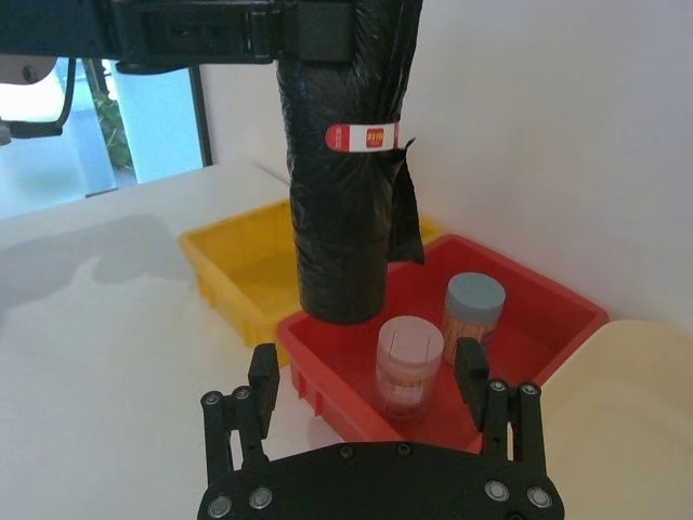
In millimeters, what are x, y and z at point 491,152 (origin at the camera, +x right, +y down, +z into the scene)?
(145, -107, 427)

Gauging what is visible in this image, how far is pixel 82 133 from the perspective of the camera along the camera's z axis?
2.028 m

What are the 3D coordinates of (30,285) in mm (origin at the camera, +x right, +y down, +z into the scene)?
(-362, 30, 484)

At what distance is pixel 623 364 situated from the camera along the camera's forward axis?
377mm

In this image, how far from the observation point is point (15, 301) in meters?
0.462

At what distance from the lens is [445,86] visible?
1.436 feet

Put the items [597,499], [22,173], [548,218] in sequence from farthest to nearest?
[22,173], [548,218], [597,499]

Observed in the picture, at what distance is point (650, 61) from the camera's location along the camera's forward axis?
30.7cm

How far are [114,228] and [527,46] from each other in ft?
1.797

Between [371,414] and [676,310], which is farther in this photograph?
[676,310]

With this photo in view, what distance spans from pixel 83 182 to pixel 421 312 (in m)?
2.192

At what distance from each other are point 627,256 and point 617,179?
0.068 m

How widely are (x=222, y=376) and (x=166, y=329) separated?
0.298 ft

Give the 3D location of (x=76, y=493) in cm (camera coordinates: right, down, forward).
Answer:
(-19.4, 16.8, 30.3)

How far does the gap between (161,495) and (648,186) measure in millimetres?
437

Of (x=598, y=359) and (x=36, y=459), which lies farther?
(x=598, y=359)

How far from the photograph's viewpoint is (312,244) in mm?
186

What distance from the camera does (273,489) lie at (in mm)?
102

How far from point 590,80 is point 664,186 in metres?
0.101

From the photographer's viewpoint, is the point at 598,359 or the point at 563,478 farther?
the point at 598,359

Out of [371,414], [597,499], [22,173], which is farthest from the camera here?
[22,173]

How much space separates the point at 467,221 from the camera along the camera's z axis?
47.8 cm

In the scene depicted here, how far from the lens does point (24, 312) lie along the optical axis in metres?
0.449
